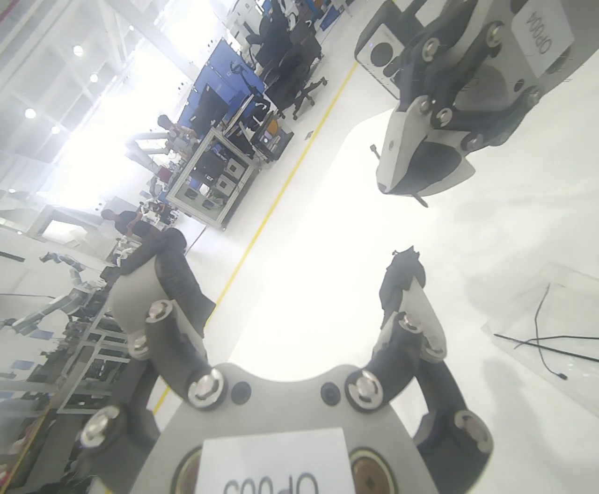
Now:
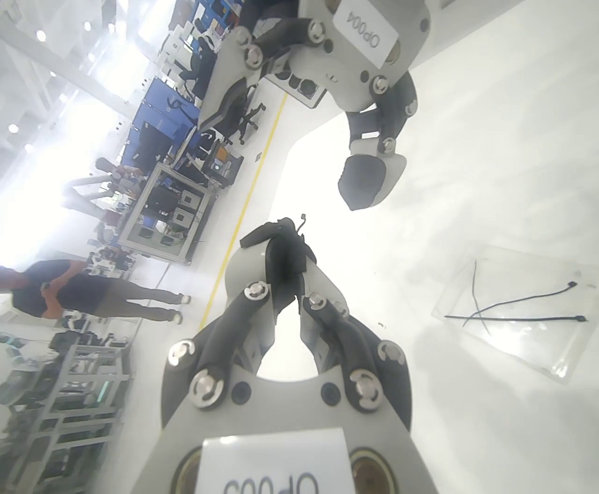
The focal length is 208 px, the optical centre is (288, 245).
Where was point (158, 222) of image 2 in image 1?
[202, 186]
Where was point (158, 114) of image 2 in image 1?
[219, 78]
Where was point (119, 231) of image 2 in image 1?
[169, 188]
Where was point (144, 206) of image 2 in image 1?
[193, 168]
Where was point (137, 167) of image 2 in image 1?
[193, 129]
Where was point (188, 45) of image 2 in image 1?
[259, 5]
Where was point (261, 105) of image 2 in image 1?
[322, 80]
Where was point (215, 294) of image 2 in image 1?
[241, 265]
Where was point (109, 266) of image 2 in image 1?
[154, 218]
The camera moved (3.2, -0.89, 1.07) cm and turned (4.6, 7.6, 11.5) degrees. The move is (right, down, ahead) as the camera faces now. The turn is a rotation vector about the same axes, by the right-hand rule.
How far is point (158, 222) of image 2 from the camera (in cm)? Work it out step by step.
In image 1: (202, 186)
Lens distortion: small
Without the rotation = (202, 186) rotated by (-4.6, -7.6, -11.5) degrees = (160, 222)
Parallax in x = 160 - 158 = 2 px, too small to triangulate
Estimated depth ≈ 317.0 cm
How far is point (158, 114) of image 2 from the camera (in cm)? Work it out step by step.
In image 1: (219, 78)
Lens distortion: small
Without the rotation = (219, 78) rotated by (-4.6, -7.6, -11.5) degrees = (161, 114)
Parallax in x = 161 - 158 = 3 px, too small to triangulate
Estimated depth ≈ 338.8 cm
